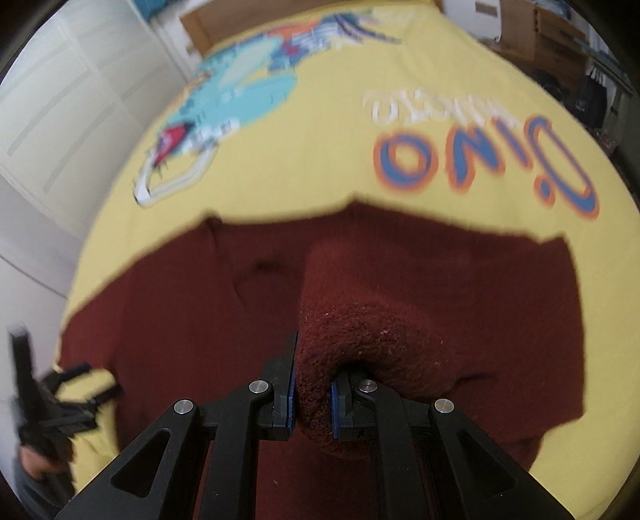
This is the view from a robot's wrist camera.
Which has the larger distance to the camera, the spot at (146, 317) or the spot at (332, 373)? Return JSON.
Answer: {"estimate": "spot at (146, 317)"}
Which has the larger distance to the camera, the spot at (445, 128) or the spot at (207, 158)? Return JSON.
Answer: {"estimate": "spot at (207, 158)"}
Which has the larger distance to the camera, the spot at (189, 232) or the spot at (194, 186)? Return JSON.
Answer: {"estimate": "spot at (194, 186)"}
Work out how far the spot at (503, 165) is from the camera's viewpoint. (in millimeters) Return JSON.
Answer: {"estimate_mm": 213}
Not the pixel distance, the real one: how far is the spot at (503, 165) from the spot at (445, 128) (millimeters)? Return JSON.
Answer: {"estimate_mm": 96}
